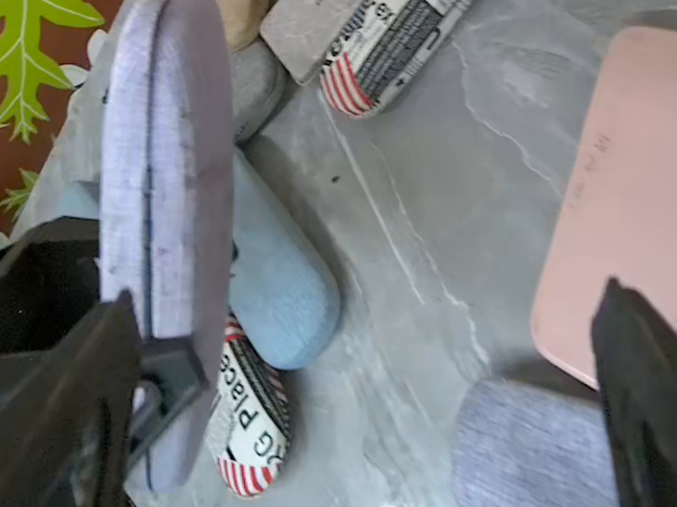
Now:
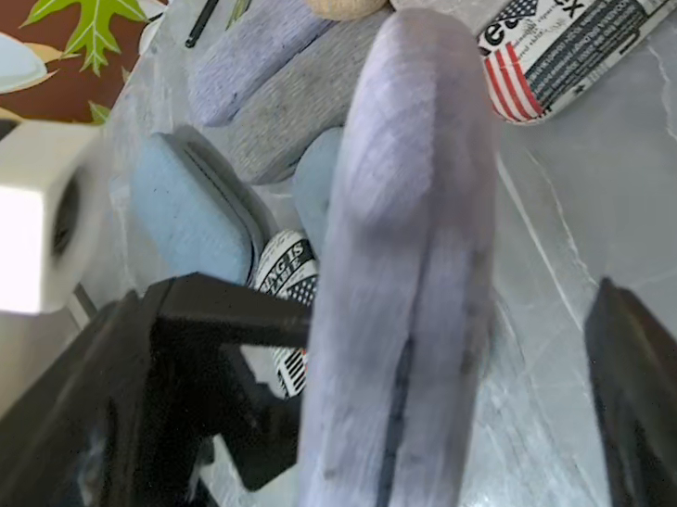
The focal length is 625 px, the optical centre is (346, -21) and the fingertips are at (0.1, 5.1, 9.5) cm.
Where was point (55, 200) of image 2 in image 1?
out of view
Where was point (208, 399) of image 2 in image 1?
[73, 305]
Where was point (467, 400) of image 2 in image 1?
[195, 211]
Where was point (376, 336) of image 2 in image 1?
[128, 168]
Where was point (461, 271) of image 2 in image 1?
[175, 120]
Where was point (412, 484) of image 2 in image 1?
[164, 269]
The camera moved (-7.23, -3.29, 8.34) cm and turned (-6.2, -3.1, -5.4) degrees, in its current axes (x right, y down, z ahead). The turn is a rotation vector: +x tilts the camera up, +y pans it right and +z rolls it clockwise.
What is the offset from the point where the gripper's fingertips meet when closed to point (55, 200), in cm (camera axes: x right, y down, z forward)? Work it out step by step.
Match in image 1: out of view, so can't triangulate
Depth by eye ≈ 13.4 cm
Right of the camera ≈ -6.3 cm
Down from the camera ≈ 4.4 cm
Offset = (right, down, depth) - fingertips = (-6.3, 4.4, 13.4) - (0.1, 5.1, 9.5) = (-6.4, -0.7, 3.9) cm
Would the fingertips close on that exact spot? no
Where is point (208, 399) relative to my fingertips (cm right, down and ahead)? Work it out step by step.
Match in image 1: (73, 305)
Lens distortion: small
Without the rotation = (73, 305) rotated by (6.2, 3.1, 5.4) degrees = (99, 194)
Parallax in y = 194 - 399 = -205 px
Pixels from centre = 194 - (-21) = 215 px
Depth = (focal length * move down - pixels from centre * move ahead) / parallax = (625 * (-3.29) - 215 * 8.34) / (-205) = (-2056.25 - 1793.1) / (-205) = -3849.35 / (-205) = 18.8 cm
Right of the camera ≈ -4.2 cm
Down from the camera ≈ 11.8 cm
Offset = (right, down, depth) - fingertips = (-4.2, 11.8, 18.8) - (0.1, 5.1, 9.5) = (-4.3, 6.7, 9.3) cm
Would the fingertips close on that exact spot? no
